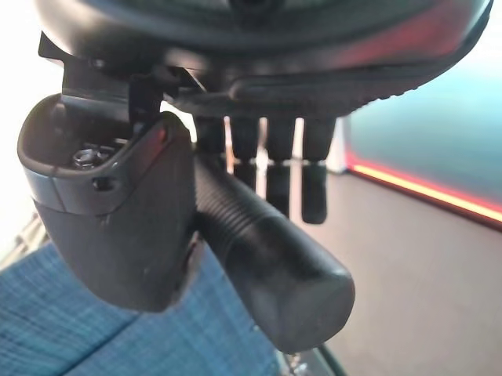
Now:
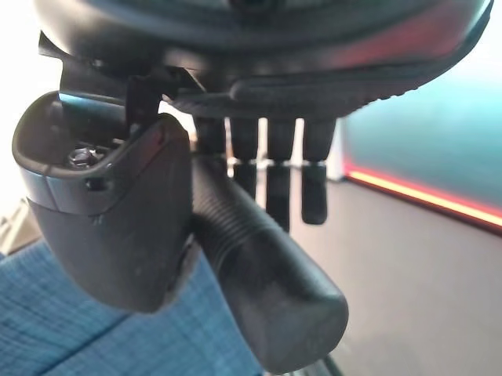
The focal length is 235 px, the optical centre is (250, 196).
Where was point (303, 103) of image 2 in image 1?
on the gripper
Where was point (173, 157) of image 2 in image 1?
on the gripper
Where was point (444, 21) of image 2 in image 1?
on the gripper
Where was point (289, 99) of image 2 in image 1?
on the gripper
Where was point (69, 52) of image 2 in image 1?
on the gripper
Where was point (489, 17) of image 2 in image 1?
on the gripper
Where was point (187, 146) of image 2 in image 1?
on the gripper
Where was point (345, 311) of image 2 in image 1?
on the gripper
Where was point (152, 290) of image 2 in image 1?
on the gripper
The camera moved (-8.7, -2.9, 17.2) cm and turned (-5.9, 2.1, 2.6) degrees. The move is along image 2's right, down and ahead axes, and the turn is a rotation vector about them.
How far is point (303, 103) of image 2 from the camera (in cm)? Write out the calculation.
Match in image 1: it moves with the camera, so can't triangulate
Estimated depth ≈ 7.6 cm
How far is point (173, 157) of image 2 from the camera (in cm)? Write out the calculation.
Match in image 1: it moves with the camera, so can't triangulate
Estimated depth ≈ 7.2 cm
